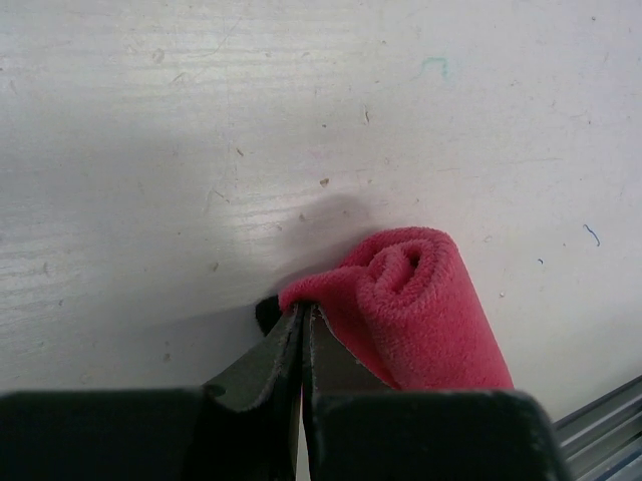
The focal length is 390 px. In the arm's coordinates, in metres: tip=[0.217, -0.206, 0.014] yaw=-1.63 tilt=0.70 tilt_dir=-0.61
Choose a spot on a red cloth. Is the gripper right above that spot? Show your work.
Red cloth: pixel (399, 303)
Going straight down, the gripper lands at: (299, 301)
Error right in the picture ≈ 0.020 m
Error up in the picture ≈ 0.011 m
Picture right, in the arm's axes = (cos(yaw), sin(yaw)) = (cos(-1.63), sin(-1.63)) = (-0.059, -0.998)
Picture up, in the arm's axes = (-sin(yaw), cos(yaw)) = (0.998, -0.059)
Move = error right × picture right + error up × picture up = 0.020 × (-0.059, -0.998) + 0.011 × (0.998, -0.059) = (0.010, -0.021) m
New position = tip + move = (0.217, -0.206) + (0.010, -0.021) = (0.227, -0.227) m
Length of the move = √(0.010² + (-0.021)²) = 0.023 m
Lined up (within 0.02 m)? 0.023 ≥ 0.02, so no
